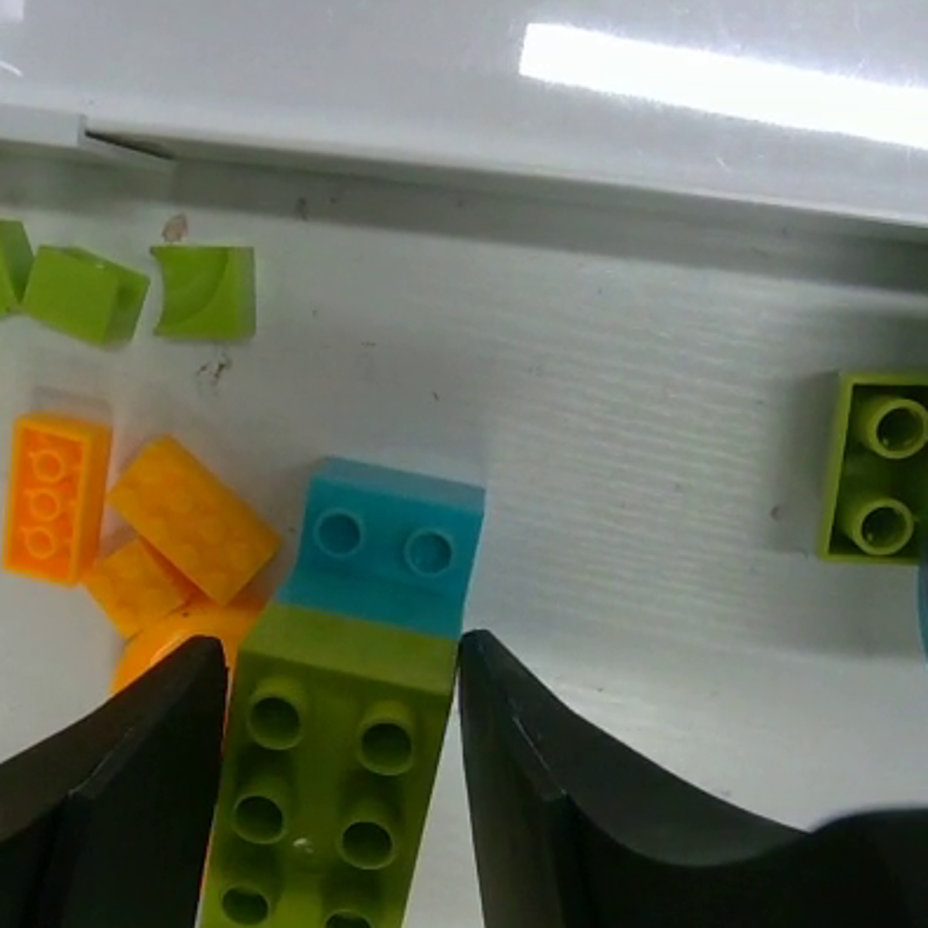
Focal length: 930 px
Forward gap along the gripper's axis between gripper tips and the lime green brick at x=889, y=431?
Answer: Something like 2.7 cm.
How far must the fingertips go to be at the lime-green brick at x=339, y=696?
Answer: Estimated at 1.7 cm.
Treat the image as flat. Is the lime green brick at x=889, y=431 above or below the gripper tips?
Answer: In the image, the lime green brick at x=889, y=431 is above the gripper tips.
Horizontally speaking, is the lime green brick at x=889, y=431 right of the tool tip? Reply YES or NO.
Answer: YES
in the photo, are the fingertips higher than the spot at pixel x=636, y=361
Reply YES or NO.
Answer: NO.
